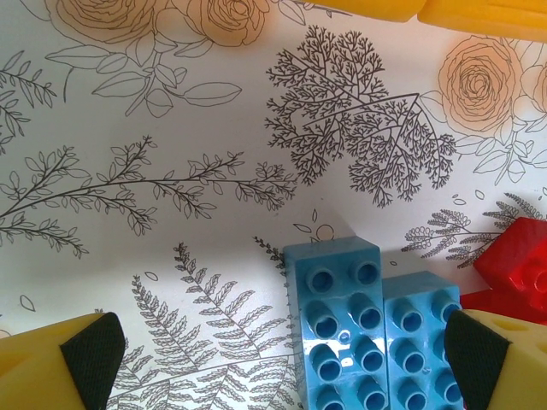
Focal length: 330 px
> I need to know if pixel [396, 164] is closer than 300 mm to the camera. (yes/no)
yes
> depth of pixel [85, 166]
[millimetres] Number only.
115
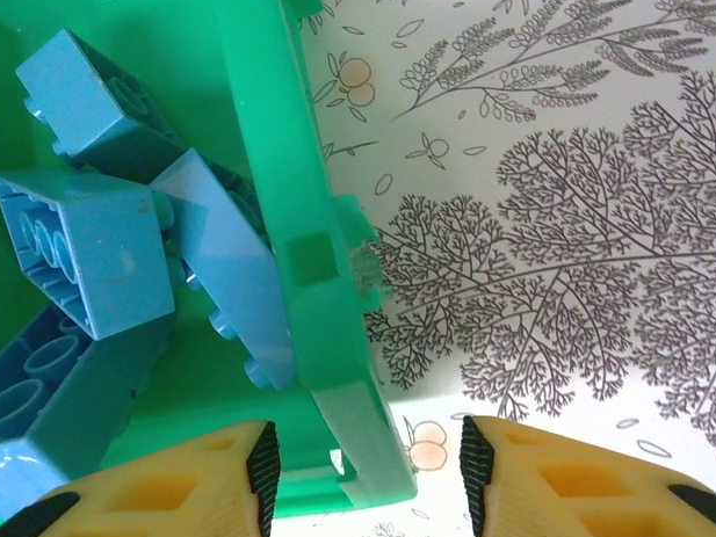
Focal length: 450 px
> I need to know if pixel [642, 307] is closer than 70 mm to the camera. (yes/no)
no
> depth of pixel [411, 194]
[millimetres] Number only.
140
